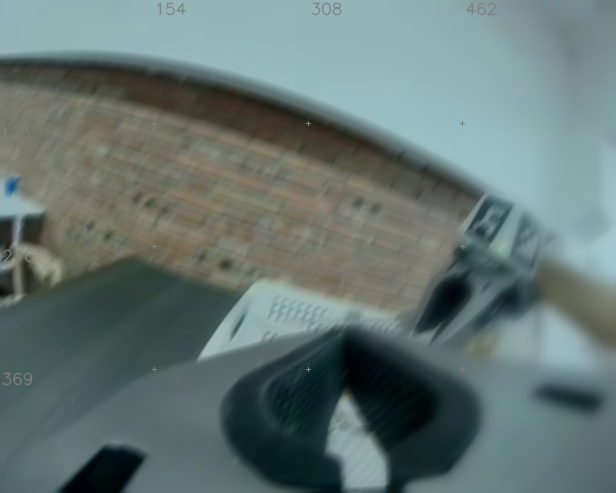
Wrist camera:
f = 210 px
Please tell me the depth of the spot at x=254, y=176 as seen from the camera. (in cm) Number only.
70.7
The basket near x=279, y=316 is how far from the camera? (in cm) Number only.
41.7
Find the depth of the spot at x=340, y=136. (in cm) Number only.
69.3
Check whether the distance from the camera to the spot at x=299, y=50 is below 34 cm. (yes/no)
no
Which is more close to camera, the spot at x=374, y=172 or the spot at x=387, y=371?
spot at x=387, y=371
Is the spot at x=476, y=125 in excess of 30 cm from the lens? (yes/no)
yes
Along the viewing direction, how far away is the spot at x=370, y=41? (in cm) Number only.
50.3
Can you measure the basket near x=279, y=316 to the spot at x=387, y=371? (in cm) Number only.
36.3
